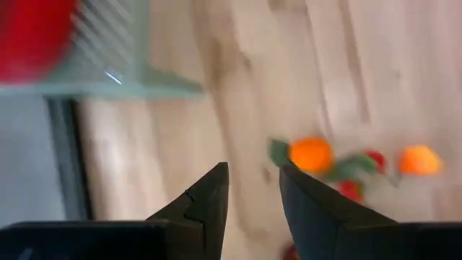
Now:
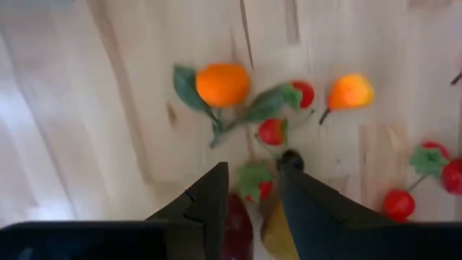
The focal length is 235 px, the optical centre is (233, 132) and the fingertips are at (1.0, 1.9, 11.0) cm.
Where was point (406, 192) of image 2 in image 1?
out of view
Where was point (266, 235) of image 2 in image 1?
out of view
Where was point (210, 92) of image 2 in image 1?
[300, 160]
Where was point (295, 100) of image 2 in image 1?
[371, 168]
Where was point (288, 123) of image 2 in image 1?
[364, 185]
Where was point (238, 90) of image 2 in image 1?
[322, 159]
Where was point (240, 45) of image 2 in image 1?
[322, 124]
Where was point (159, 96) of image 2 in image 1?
[254, 157]
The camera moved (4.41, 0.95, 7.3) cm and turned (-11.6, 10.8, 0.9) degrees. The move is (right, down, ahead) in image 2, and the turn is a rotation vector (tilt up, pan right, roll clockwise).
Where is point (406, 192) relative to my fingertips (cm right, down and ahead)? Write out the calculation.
Same point in image 1: out of view, so can't triangulate
Depth by eye ~ 21.5 cm
Right of the camera ~ 16.1 cm
Down from the camera ~ 5.6 cm
From the fingertips = (right, down, depth) - fingertips = (16.1, 5.6, 21.5) - (1.0, 1.9, 11.0) = (15.1, 3.7, 10.5) cm
Between the fingers? no
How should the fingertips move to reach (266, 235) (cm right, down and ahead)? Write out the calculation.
Same point in image 1: out of view, so can't triangulate
Depth by eye ~ 20.4 cm
Right of the camera ~ 2.9 cm
Down from the camera ~ 9.1 cm
From the fingertips = (right, down, depth) - fingertips = (2.9, 9.1, 20.4) - (1.0, 1.9, 11.0) = (1.9, 7.2, 9.4) cm
Between the fingers? no
